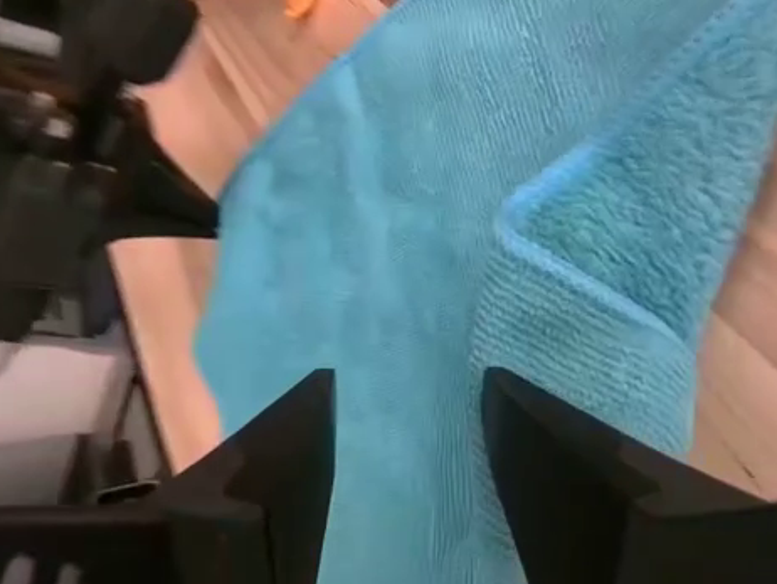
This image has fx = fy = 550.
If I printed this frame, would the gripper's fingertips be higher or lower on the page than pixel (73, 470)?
higher
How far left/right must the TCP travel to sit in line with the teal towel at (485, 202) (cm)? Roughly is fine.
right 3
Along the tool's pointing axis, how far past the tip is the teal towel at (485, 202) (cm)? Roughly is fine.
8
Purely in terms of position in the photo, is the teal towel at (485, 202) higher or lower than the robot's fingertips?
higher
